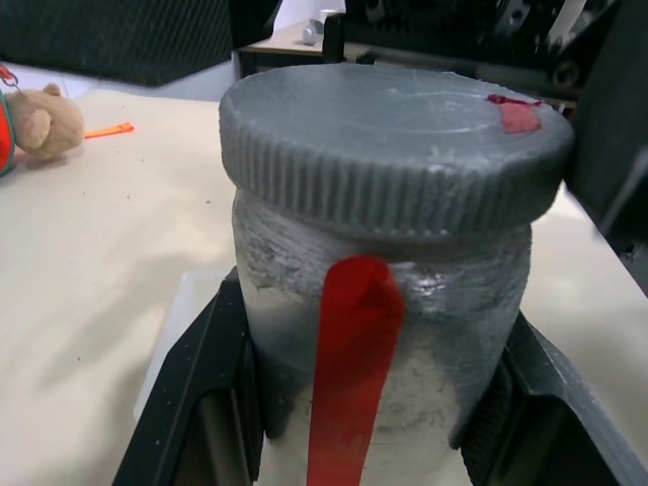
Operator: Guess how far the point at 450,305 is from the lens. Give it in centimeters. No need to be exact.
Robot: Looks like 5 cm.
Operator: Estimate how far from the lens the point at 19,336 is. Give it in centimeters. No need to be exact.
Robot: The camera is 26 cm from the point at 19,336.
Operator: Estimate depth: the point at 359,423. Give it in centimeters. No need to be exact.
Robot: 6 cm or so.
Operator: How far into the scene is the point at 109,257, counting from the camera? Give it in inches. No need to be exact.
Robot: I'd say 13 in.
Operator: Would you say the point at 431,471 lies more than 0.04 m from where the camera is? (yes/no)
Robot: Yes
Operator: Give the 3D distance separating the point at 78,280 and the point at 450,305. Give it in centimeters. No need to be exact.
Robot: Best guess: 32 cm.
